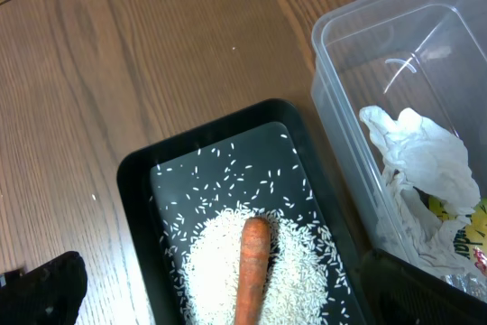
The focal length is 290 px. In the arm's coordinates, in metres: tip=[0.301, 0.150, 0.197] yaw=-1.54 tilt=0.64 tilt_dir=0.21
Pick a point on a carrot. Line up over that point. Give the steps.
Carrot: at (255, 245)
Where the gripper would land: (243, 232)
Offset right in the picture ≈ 0.012 m
Offset up in the picture ≈ -0.010 m
Picture right, in the arm's axes = (cos(yaw), sin(yaw)) = (cos(-1.54), sin(-1.54)) = (0.031, -1.000)
Picture up, in the arm's axes = (-sin(yaw), cos(yaw)) = (1.000, 0.031)
Move = offset right × picture right + offset up × picture up = 0.012 × (0.031, -1.000) + (-0.010) × (1.000, 0.031) = (-0.010, -0.012) m
New position = tip + move = (0.301, 0.150) + (-0.010, -0.012) = (0.291, 0.138) m
Distance to move = √((-0.010)² + (-0.012)²) = 0.016 m
Lined up before the move (within 0.02 m)? 0.016 < 0.02, so yes
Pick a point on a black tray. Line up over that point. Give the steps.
Black tray: at (152, 186)
Where the gripper would land: (243, 232)
Offset right in the picture ≈ -0.100 m
Offset up in the picture ≈ 0.045 m
Picture right, in the arm's axes = (cos(yaw), sin(yaw)) = (cos(-1.54), sin(-1.54)) = (0.031, -1.000)
Picture up, in the arm's axes = (-sin(yaw), cos(yaw)) = (1.000, 0.031)
Move = offset right × picture right + offset up × picture up = -0.100 × (0.031, -1.000) + 0.045 × (1.000, 0.031) = (0.042, 0.101) m
New position = tip + move = (0.301, 0.150) + (0.042, 0.101) = (0.343, 0.251) m
Distance to move = √(0.042² + 0.101²) = 0.109 m
Lined up before the move (within 0.02 m)? 0.109 ≥ 0.02, so no
